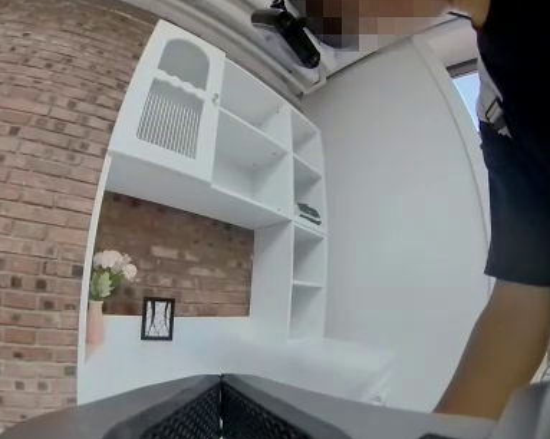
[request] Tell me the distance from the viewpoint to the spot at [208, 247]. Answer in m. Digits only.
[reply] 0.982
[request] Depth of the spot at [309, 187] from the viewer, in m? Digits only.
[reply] 1.305
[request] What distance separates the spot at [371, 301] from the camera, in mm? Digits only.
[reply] 1204
